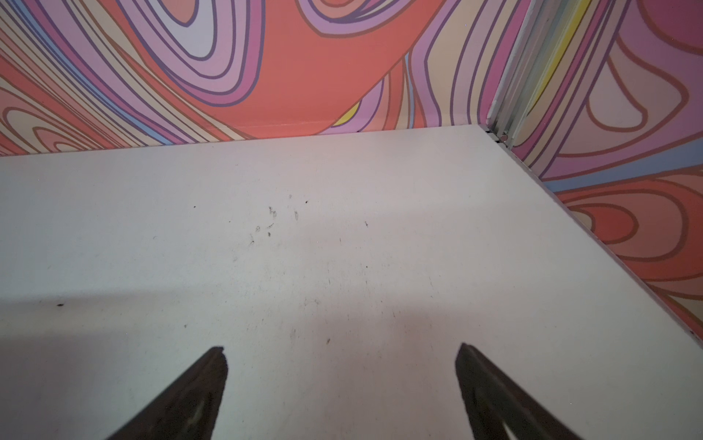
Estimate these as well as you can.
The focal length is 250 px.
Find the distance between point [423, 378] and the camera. 157 millimeters.
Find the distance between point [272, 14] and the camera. 316 millimeters.
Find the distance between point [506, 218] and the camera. 248 millimeters.
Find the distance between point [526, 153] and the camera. 388 millimeters.
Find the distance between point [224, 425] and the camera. 144 millimeters.
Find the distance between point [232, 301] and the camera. 198 millimeters.
